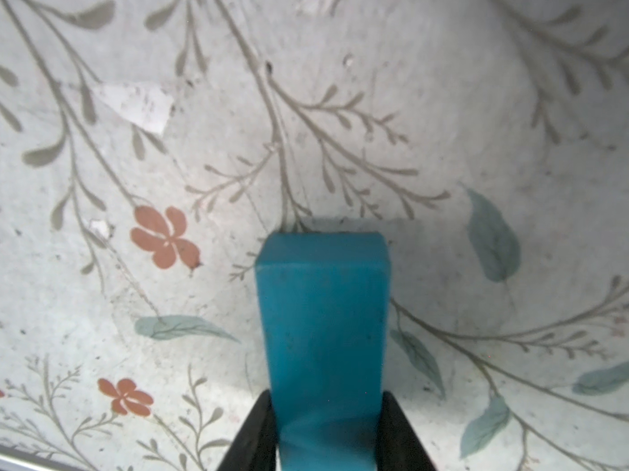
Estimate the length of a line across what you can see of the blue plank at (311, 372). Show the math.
True size ≈ 2.8 cm
Edges: (269, 372), (381, 372)
Size in pixels = 381 - 269 = 112 px
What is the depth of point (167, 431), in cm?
11.1
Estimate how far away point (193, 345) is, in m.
0.094
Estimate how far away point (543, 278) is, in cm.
7.9
